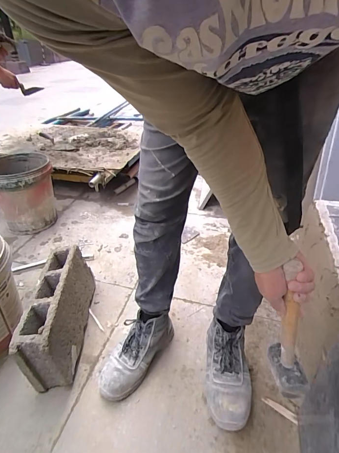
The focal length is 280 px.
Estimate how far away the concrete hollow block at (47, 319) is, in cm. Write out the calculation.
Opposite edges: (76, 245), (35, 390)
Physical size ≈ 45.8 cm
Size in pixels = √((76 - 35)² + (390 - 245)²) = 151 px
Depth = focal length · physical size / size in pixels = 280 · 45.8 / 151 = 84.9 cm
